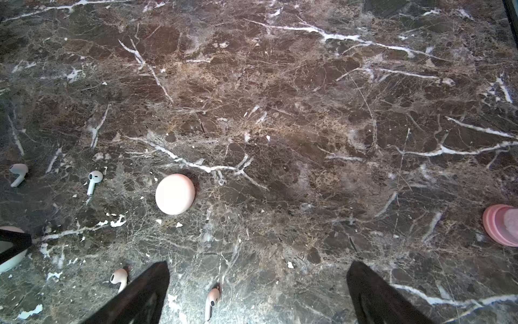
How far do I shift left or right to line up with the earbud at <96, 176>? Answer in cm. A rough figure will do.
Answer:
That's 22 centimeters to the left.
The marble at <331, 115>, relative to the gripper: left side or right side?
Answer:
For the marble at <331, 115>, it's right.
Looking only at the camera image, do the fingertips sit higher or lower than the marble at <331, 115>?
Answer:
In the camera image, the fingertips appear lower than the marble at <331, 115>.
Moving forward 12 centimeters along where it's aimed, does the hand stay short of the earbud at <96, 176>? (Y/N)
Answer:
Y
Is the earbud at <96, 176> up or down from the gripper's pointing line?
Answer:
Move the gripper down.
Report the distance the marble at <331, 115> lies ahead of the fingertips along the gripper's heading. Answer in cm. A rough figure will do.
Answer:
Something like 21 centimeters.
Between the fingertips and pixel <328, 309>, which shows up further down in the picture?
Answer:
In the picture, pixel <328, 309> appears further down.
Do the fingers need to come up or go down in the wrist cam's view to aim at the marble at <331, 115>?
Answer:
In the picture, up.
